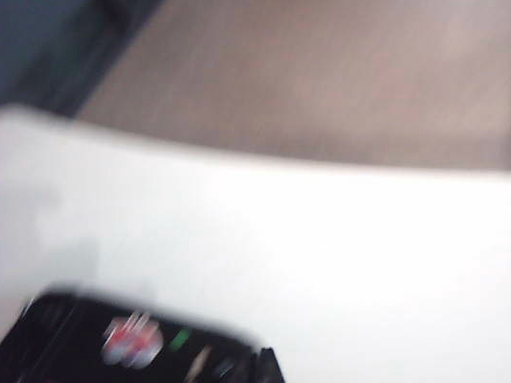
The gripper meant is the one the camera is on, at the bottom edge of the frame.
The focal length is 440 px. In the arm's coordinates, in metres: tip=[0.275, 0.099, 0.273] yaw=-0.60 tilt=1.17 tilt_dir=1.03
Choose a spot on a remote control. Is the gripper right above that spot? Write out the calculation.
Remote control: pixel (113, 362)
Where the gripper would land: below the picture
Error right in the picture ≈ -0.171 m
Error up in the picture ≈ 0.065 m
Picture right, in the arm's axes = (cos(yaw), sin(yaw)) = (cos(-0.60), sin(-0.60)) = (0.825, -0.565)
Picture up, in the arm's axes = (-sin(yaw), cos(yaw)) = (0.565, 0.825)
Move = error right × picture right + error up × picture up = -0.171 × (0.825, -0.565) + 0.065 × (0.565, 0.825) = (-0.104, 0.150) m
Goal = tip + move = (0.275, 0.099) + (-0.104, 0.150) = (0.171, 0.249) m
Distance to move = √((-0.104)² + 0.150²) = 0.183 m
Lined up (within 0.02 m)? 0.183 ≥ 0.02, so no
